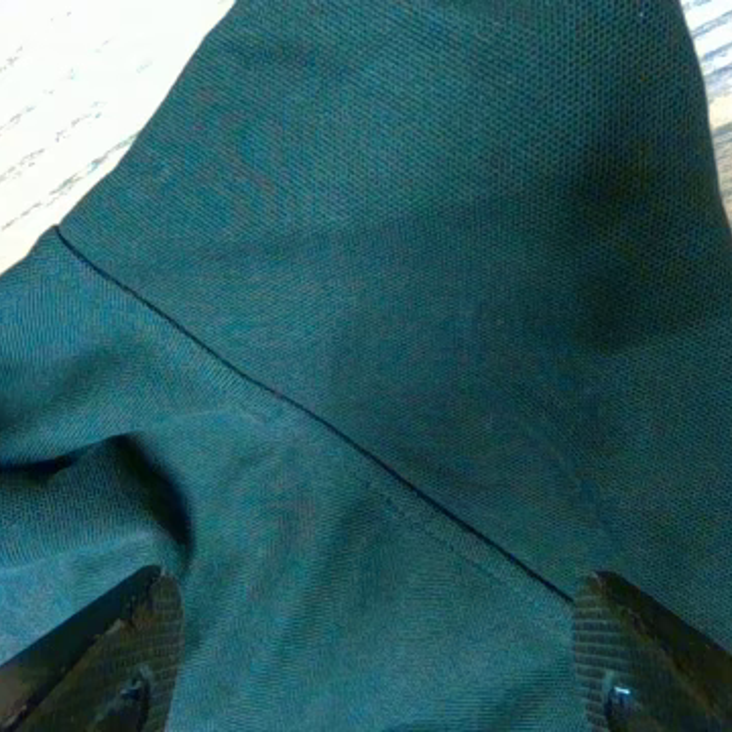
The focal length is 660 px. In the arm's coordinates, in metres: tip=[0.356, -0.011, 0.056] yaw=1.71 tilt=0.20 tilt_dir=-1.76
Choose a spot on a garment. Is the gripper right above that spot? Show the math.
Garment: pixel (354, 379)
Going straight down, the gripper lands at: (426, 422)
Error right in the picture ≈ -0.017 m
Error up in the picture ≈ 0.009 m
Picture right, in the arm's axes = (cos(yaw), sin(yaw)) = (cos(1.71), sin(1.71)) = (-0.139, 0.990)
Picture up, in the arm's axes = (-sin(yaw), cos(yaw)) = (-0.990, -0.139)
Move = error right × picture right + error up × picture up = -0.017 × (-0.139, 0.990) + 0.009 × (-0.990, -0.139) = (-0.007, -0.018) m
Target = tip + move = (0.356, -0.011) + (-0.007, -0.018) = (0.349, -0.029) m
Distance to move = √((-0.007)² + (-0.018)²) = 0.019 m
Lined up (within 0.02 m)? 0.019 < 0.02, so yes
